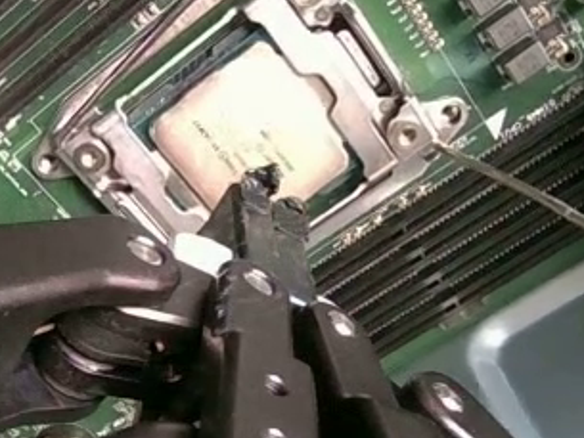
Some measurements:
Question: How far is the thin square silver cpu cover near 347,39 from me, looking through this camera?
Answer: 196 millimetres.

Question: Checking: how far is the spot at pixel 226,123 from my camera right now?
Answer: 198 millimetres.

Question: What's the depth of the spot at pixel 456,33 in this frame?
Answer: 203 millimetres.

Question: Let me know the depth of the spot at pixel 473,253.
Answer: 226 millimetres.

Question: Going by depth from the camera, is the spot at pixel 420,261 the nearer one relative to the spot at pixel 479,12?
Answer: No.

